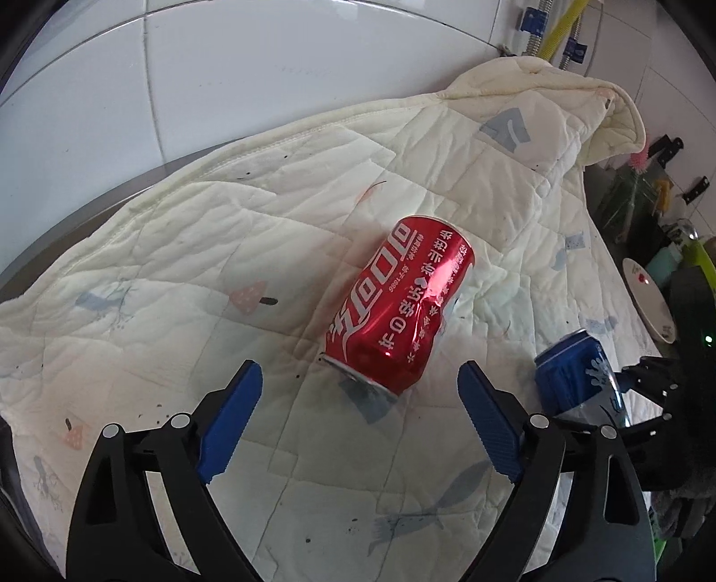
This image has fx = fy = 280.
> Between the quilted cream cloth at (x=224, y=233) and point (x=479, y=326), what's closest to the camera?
It looks like the quilted cream cloth at (x=224, y=233) is nearer.
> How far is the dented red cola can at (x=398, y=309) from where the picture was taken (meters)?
It's roughly 0.143 meters from the lens.
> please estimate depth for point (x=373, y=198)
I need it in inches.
Approximately 8.1 inches.
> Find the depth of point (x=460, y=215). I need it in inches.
Estimated at 8.6 inches.
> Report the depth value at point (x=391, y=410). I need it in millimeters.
Approximately 172 millimeters.
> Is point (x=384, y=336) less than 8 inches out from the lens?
yes
